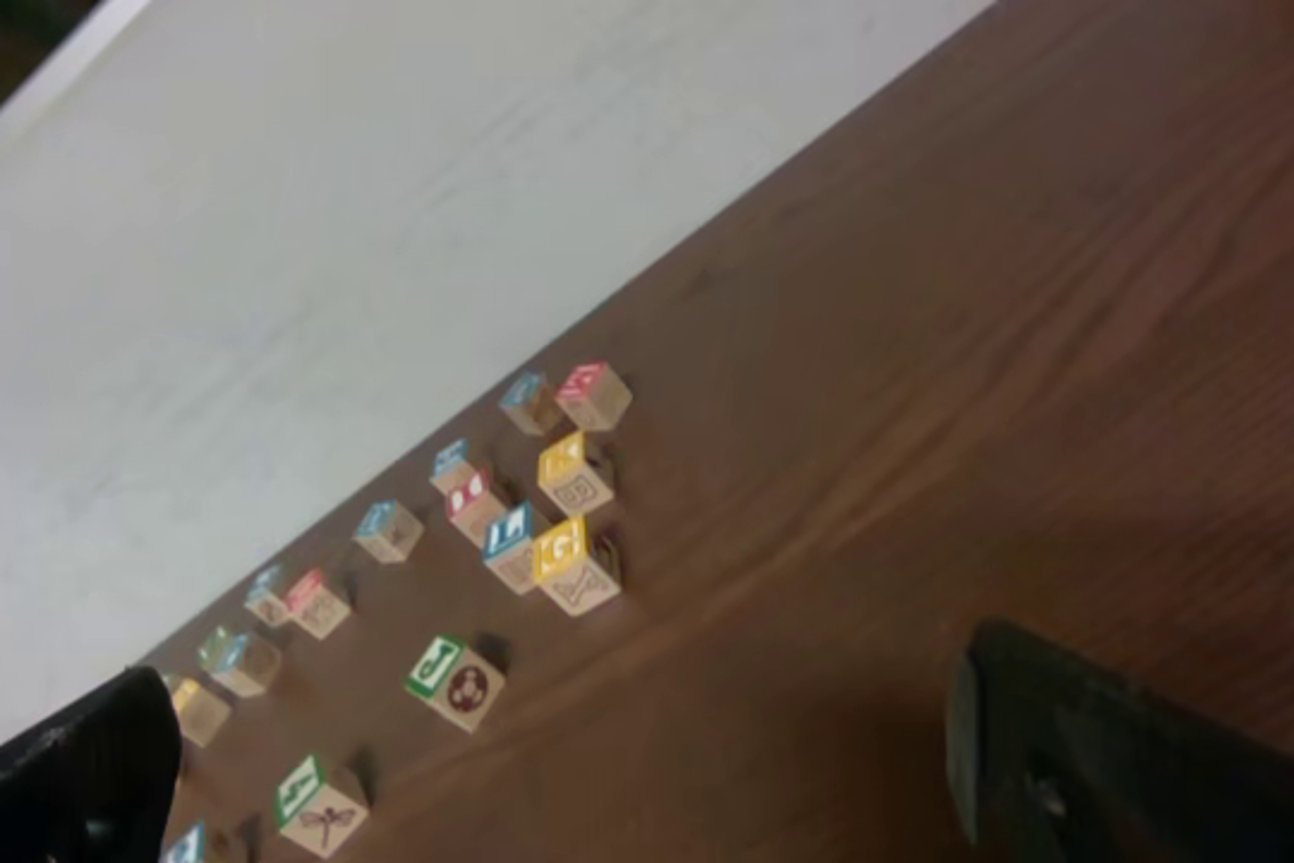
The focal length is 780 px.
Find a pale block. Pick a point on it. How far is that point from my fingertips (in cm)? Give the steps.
Where the fingertips would meet: at (540, 713), depth ~ 9.5 cm
Pale block: at (456, 682), depth ~ 35.7 cm
Ahead = object depth - fingertip depth = 35.7 - 9.5 = 26.2 cm
Right of the fingertips ~ -3.9 cm
Down from the fingertips ~ 8.2 cm
Straight-line distance = sqrt(ahead**2 + right**2 + down**2) = sqrt(26.2**2 + (-3.9)**2 + 8.2**2) = 27.7 cm
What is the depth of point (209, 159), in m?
0.53
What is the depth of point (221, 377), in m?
0.60
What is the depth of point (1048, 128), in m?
0.41
